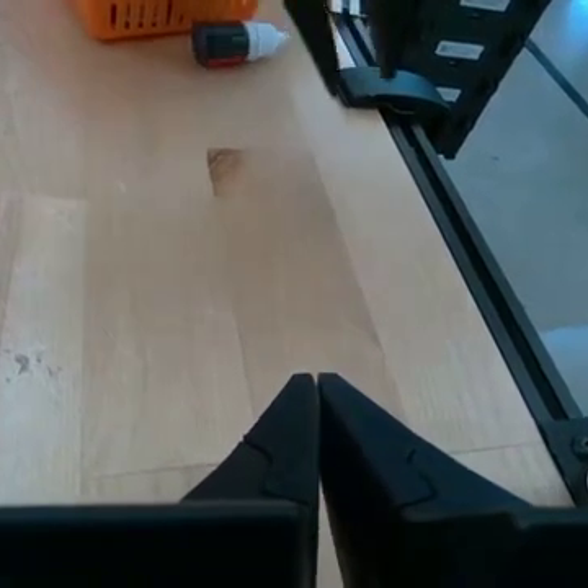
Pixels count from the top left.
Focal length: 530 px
<question>How far across, left or right, is the small dark-and-white bottle @ <232, 43> from the jaws? Reply in plain English.</question>
<answer>Just about 25 mm to the left.</answer>
<question>how far till the fingertips are even with the small dark-and-white bottle @ <232, 43>
Reply in plain English.</question>
<answer>It's 184 mm.</answer>
